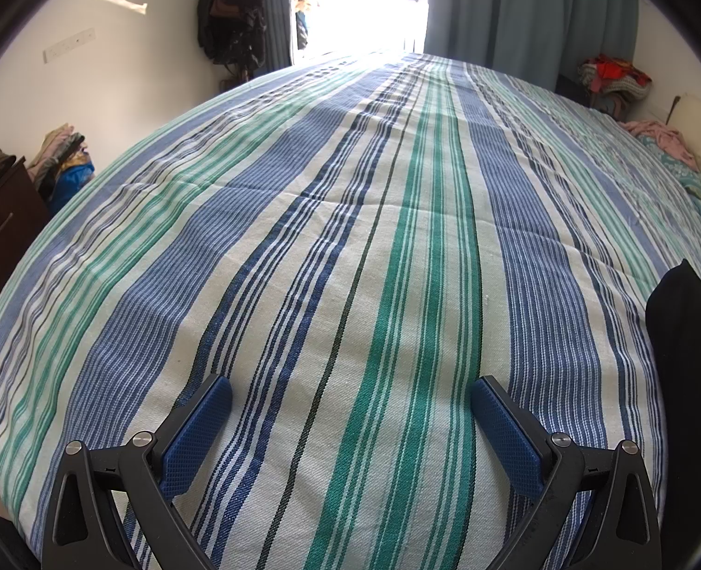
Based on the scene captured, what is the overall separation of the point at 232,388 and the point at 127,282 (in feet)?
0.344

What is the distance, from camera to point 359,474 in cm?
7.7

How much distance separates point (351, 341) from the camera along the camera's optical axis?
0.363 feet

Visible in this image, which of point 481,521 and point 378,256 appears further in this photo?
point 378,256

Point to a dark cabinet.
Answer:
(6, 221)

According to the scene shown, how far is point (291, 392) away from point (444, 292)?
0.263 feet

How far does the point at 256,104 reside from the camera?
358 millimetres

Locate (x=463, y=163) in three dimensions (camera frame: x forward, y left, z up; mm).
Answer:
(229, -103, 112)

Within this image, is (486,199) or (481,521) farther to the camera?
(486,199)

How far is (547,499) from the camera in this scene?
3.9 cm

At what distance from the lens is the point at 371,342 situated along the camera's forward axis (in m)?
0.111

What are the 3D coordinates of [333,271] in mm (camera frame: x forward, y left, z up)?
(138, 8, 7)

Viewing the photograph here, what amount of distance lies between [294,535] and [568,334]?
0.144 meters

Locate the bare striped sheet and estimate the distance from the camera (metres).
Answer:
(353,221), 0.168 metres

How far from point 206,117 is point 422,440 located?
1.529 ft

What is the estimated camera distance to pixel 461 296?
0.414ft

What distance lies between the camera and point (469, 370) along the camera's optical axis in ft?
0.331

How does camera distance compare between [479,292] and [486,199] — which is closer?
[479,292]

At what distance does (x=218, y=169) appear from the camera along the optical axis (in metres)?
0.221
